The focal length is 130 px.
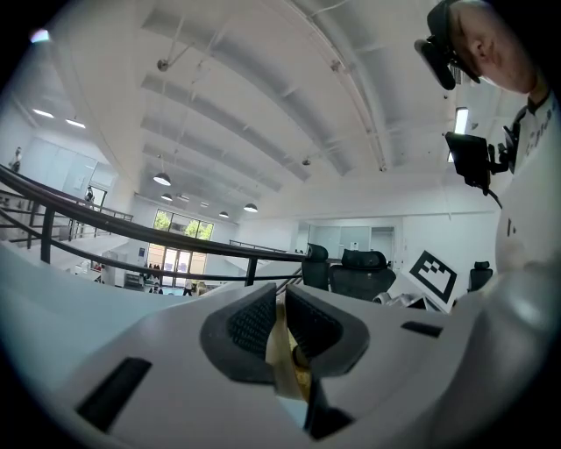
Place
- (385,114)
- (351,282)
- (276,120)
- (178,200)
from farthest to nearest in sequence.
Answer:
(178,200) > (276,120) > (385,114) > (351,282)

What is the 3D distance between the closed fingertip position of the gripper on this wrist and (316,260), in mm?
1152

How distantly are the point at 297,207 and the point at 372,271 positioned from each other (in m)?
3.96

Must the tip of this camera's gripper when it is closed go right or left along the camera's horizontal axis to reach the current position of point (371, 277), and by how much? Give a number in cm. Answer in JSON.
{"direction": "right", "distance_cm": 62.1}

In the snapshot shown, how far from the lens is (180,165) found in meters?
3.87

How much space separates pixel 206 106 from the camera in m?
2.18

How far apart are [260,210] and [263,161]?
249.7 cm

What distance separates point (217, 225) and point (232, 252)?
6.47m

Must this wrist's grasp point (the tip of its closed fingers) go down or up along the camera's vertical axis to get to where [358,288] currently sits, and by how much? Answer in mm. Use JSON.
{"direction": "down", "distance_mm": 389}

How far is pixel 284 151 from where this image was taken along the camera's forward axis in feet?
11.66

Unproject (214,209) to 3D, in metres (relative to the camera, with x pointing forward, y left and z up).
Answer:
(6.186, 3.260, 0.586)

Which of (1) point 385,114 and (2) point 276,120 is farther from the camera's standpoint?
(2) point 276,120

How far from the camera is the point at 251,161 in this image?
13.592 feet

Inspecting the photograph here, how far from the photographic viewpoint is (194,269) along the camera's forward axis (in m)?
5.87

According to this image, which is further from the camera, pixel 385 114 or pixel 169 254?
pixel 169 254

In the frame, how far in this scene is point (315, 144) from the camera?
2723 mm

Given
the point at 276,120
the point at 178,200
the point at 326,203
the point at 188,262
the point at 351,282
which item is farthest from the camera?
the point at 188,262

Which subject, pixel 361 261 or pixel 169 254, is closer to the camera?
pixel 361 261

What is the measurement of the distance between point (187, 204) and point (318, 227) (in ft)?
20.15

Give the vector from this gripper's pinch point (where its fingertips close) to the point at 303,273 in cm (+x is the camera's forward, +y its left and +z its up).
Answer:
(89.6, -18.0, -36.3)

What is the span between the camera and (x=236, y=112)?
241.4 centimetres

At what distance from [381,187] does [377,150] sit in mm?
1020

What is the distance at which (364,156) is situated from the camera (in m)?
2.84

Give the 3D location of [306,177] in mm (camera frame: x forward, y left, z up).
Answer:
(4642, -956, 1578)

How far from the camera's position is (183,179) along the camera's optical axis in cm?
468.6

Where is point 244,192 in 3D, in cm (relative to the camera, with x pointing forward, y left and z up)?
(567.1, 158.2, 125.7)

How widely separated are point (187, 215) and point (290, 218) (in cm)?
495.8
